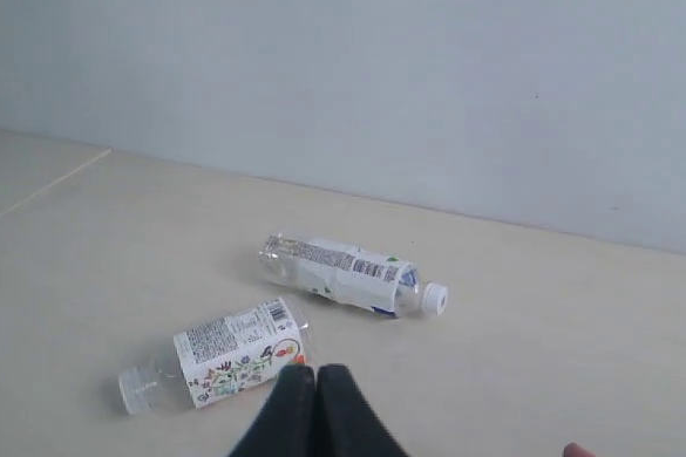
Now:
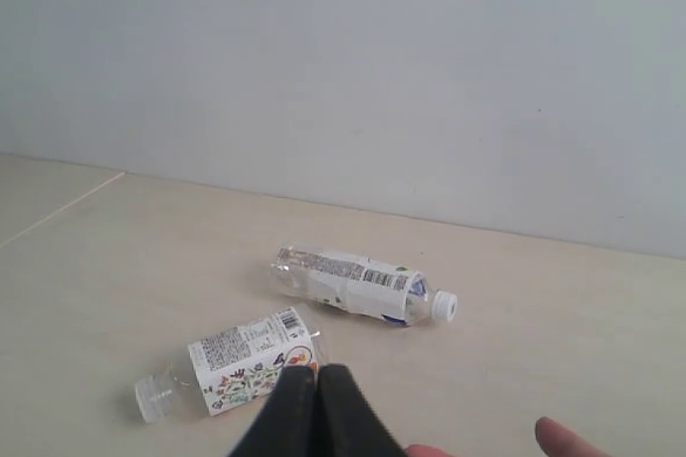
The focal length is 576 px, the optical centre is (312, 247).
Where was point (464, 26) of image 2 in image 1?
[461, 9]
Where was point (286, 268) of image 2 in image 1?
[275, 256]
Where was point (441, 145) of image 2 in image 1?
[434, 132]
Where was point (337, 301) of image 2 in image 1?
[325, 291]
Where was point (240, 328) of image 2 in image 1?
[227, 319]
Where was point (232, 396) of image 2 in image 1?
[218, 389]
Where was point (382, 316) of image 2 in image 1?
[371, 308]
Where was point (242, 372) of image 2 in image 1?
[228, 364]
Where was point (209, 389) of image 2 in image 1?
[194, 382]
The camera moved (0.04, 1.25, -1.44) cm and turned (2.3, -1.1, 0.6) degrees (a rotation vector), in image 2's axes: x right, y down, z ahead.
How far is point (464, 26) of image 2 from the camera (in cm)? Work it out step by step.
Match in image 1: (461, 9)
Lens distortion: small
With the camera's turn undone = (461, 9) rotated by (-2.3, 1.1, -0.6) degrees = (468, 33)
Disparity in y = 33 - 26 = 7 px, too small to triangulate
Estimated depth ≈ 61.8 cm
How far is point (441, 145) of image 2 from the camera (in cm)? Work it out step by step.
Match in image 1: (434, 132)
Lens distortion: small
With the camera's turn undone = (434, 132) rotated by (-2.3, 1.1, -0.6) degrees = (444, 154)
Disparity in y = 154 - 145 = 9 px, too small to triangulate
Estimated depth ≈ 71.7 cm
